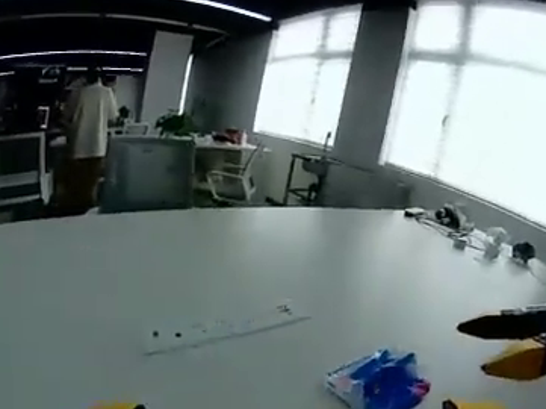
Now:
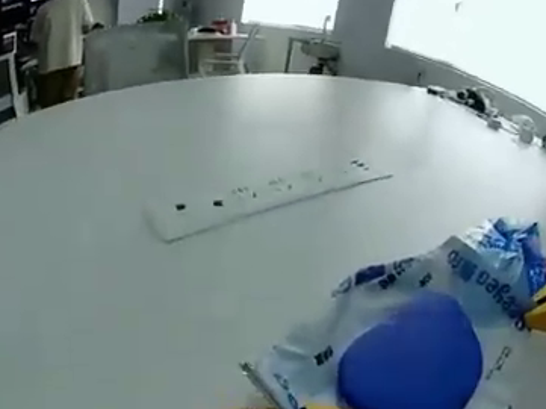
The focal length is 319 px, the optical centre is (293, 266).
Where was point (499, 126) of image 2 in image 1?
[466, 244]
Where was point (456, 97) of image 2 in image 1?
[433, 217]
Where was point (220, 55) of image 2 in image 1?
[229, 166]
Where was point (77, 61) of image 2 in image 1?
[102, 152]
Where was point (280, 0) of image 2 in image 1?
[288, 112]
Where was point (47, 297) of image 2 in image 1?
[75, 372]
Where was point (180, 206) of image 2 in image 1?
[157, 333]
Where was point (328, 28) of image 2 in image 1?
[329, 144]
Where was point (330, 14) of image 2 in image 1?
[331, 130]
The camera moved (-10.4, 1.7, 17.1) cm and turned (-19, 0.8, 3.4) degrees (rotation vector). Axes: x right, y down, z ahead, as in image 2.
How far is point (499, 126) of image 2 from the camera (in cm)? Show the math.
In image 1: (466, 244)
Lens distortion: too large to triangulate
Estimated depth ≈ 98.9 cm
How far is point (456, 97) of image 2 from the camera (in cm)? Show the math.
In image 1: (433, 217)
Lens distortion: too large to triangulate
Estimated depth ≈ 129.1 cm
